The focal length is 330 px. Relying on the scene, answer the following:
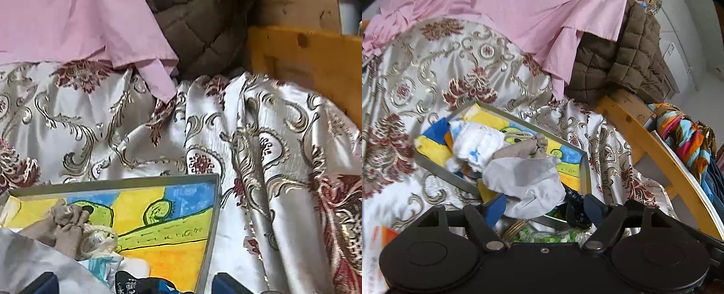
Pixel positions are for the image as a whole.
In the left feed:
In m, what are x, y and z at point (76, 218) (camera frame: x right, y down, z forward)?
(-0.105, 0.070, 0.316)

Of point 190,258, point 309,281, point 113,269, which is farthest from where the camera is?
point 190,258

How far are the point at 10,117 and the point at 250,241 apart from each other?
18.51 inches

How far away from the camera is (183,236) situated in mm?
357

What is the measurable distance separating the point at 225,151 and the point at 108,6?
0.418 metres

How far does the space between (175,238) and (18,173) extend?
0.318 meters

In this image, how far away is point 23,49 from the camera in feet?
2.743

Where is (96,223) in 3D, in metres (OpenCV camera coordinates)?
(-0.109, 0.098, 0.411)

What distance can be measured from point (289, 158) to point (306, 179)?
0.035 m

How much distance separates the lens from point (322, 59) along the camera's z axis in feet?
1.479

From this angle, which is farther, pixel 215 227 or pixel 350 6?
pixel 350 6

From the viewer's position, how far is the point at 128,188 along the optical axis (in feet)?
1.473

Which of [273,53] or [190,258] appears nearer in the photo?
[190,258]

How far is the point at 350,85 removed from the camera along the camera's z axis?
0.412 m

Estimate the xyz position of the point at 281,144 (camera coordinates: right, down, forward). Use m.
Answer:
(0.115, -0.005, 0.369)

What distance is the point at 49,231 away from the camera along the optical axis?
0.304m

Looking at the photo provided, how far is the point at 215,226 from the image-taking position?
13.90 inches

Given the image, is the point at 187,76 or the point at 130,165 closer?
the point at 130,165

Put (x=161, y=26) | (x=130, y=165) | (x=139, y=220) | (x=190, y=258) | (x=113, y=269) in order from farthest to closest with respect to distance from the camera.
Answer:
(x=161, y=26)
(x=130, y=165)
(x=139, y=220)
(x=190, y=258)
(x=113, y=269)

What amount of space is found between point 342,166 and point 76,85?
476 millimetres

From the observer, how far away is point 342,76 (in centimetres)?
42.2

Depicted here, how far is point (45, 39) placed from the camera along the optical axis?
85.7 cm

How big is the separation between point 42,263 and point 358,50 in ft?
1.413
